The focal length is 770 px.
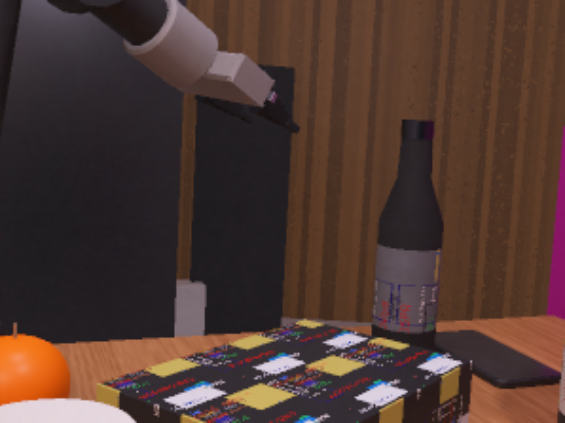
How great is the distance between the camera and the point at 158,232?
225.2 cm

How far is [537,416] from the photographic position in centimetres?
60.8

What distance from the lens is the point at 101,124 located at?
215.9 centimetres

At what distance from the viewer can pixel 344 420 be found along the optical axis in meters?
0.438
